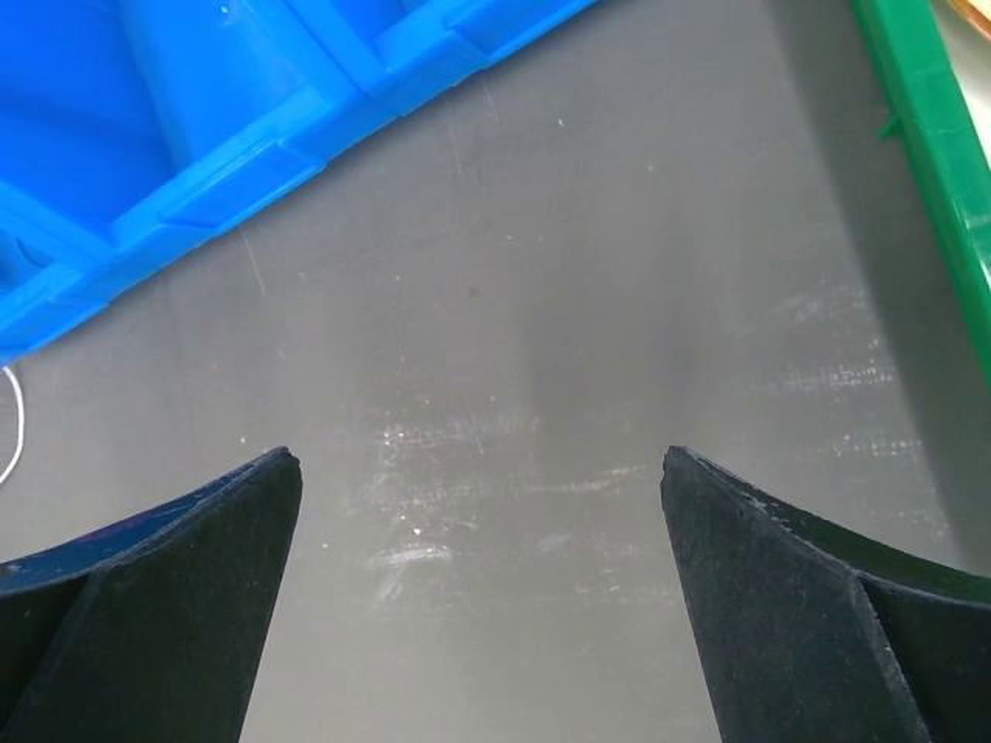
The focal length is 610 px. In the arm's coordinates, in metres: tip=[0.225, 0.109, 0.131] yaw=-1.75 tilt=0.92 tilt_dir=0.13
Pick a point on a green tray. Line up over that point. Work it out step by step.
Green tray: at (931, 116)
Going straight down, the gripper lands at: (587, 421)
Error right in the picture: about 0.107 m
Error up in the picture: about 0.089 m
Picture right, in the arm's axes = (cos(yaw), sin(yaw)) = (cos(-1.75), sin(-1.75)) = (-0.178, -0.984)
Picture up, in the arm's axes = (-sin(yaw), cos(yaw)) = (0.984, -0.178)
Move = error right * picture right + error up * picture up = 0.107 * (-0.178, -0.984) + 0.089 * (0.984, -0.178) = (0.069, -0.121) m
New position = tip + move = (0.225, 0.109) + (0.069, -0.121) = (0.294, -0.012) m
Length of the move = sqrt(0.069^2 + (-0.121)^2) = 0.139 m
Lined up before moving (within 0.02 m)? 0.139 >= 0.02, so no
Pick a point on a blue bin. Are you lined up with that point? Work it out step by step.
Blue bin: at (157, 119)
Going straight down, the gripper lands at: (587, 421)
Error right in the picture: about -0.234 m
Error up in the picture: about 0.157 m
Picture right, in the arm's axes = (cos(yaw), sin(yaw)) = (cos(-1.75), sin(-1.75)) = (-0.178, -0.984)
Picture up, in the arm's axes = (-sin(yaw), cos(yaw)) = (0.984, -0.178)
Move = error right * picture right + error up * picture up = -0.234 * (-0.178, -0.984) + 0.157 * (0.984, -0.178) = (0.196, 0.202) m
New position = tip + move = (0.225, 0.109) + (0.196, 0.202) = (0.421, 0.311) m
Length of the move = sqrt(0.196^2 + 0.202^2) = 0.281 m
Lined up (within 0.02 m)? 0.281 >= 0.02, so no
